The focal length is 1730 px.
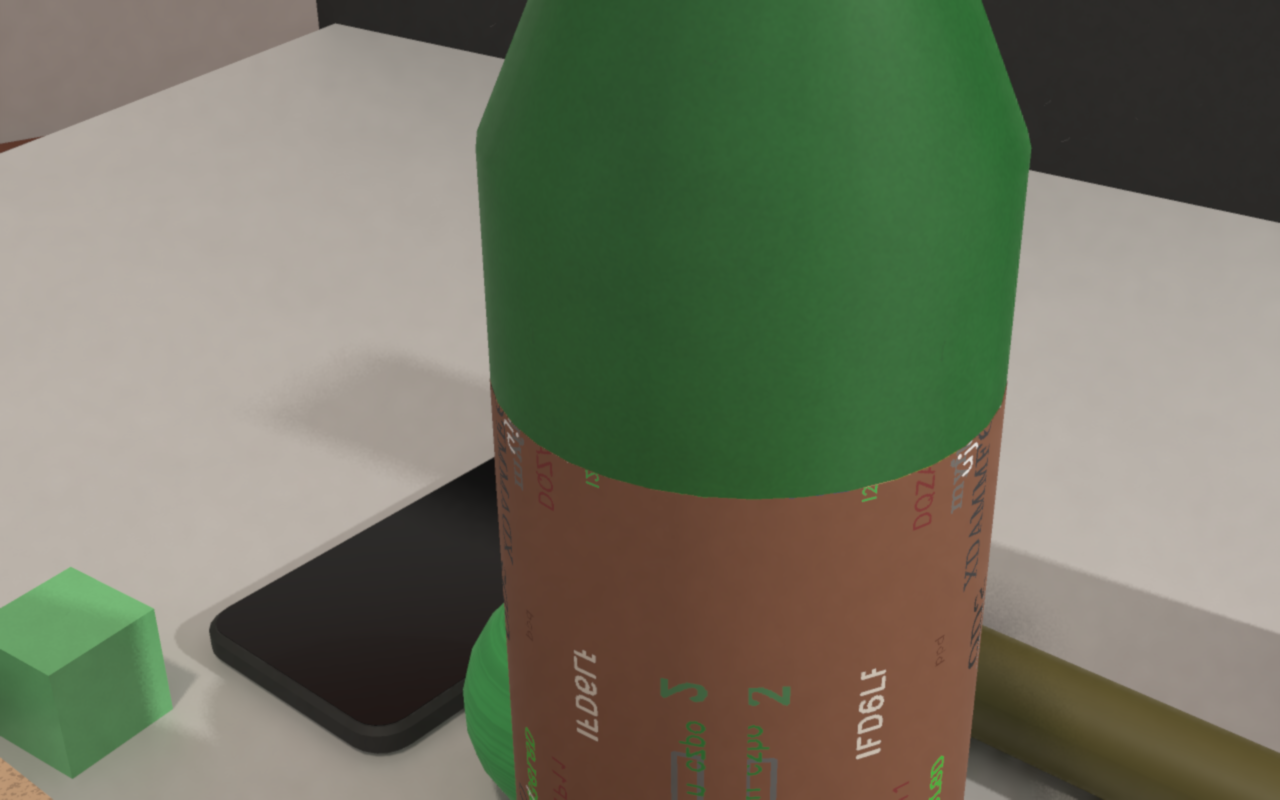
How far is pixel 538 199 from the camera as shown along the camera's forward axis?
0.715ft

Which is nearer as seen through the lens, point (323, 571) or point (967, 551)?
point (967, 551)

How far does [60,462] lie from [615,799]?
0.318 m

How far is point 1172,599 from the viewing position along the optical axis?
0.455 m

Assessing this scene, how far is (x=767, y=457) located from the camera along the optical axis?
22.1 centimetres

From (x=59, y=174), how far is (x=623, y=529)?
556mm

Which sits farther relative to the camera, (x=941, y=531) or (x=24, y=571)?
(x=24, y=571)

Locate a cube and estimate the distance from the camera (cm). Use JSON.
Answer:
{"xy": [78, 671], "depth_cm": 39.3}

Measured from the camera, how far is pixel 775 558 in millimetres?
229

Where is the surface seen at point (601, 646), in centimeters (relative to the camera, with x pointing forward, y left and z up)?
(24.5, 0.5, -3.5)

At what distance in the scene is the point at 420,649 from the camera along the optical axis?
427 millimetres

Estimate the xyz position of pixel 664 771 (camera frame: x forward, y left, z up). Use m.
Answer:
(0.250, -0.004, -0.054)

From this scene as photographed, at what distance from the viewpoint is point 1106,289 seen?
615mm

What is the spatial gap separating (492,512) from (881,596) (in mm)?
254

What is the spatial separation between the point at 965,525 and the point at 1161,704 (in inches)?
6.36

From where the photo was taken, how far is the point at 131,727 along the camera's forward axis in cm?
41.2

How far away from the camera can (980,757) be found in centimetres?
40.3

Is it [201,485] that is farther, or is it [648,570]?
[201,485]
